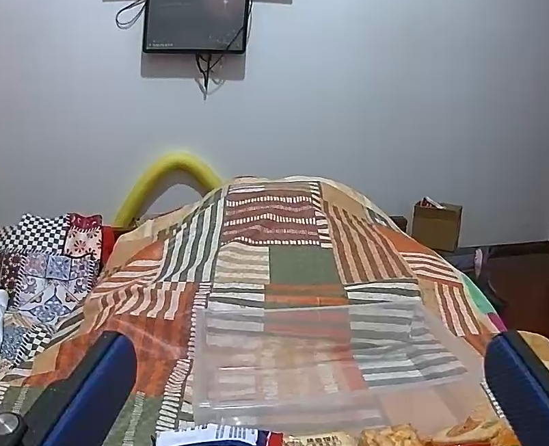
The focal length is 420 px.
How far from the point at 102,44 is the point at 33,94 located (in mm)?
366

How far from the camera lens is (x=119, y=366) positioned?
101mm

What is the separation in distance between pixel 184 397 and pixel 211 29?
1.41 m

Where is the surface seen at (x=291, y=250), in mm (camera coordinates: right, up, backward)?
(29, -47, -720)

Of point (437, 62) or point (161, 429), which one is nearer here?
point (161, 429)

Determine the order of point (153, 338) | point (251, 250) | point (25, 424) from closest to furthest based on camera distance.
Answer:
point (25, 424) → point (153, 338) → point (251, 250)

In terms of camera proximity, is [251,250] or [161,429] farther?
[251,250]

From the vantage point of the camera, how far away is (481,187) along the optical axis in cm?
202.0

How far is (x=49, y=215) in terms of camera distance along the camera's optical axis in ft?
5.47

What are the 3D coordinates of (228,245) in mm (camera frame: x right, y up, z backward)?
(-79, -39, -707)

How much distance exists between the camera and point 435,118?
6.023 feet

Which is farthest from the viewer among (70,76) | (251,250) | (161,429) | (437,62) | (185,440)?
(437,62)

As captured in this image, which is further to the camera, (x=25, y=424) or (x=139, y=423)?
(x=139, y=423)

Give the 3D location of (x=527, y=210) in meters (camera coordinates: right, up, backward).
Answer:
(1.472, 0.070, -2.137)

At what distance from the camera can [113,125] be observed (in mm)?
1602

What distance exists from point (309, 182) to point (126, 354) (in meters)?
0.86

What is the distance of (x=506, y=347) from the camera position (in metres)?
0.09

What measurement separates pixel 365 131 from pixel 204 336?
1475 mm

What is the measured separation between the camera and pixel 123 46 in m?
1.50

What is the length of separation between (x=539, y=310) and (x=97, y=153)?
2121 millimetres

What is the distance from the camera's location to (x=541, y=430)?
71mm

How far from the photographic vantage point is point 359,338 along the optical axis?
539mm

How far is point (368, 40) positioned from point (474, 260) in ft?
3.43
